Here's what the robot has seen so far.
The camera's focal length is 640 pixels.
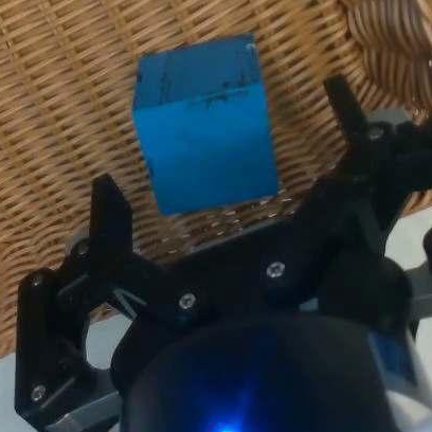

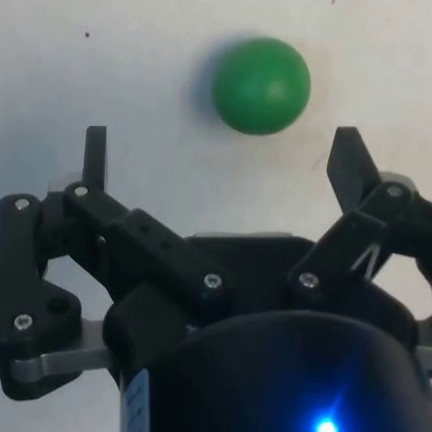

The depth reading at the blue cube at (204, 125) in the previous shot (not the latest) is 24 centimetres.
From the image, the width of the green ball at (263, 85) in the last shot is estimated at 4 centimetres.
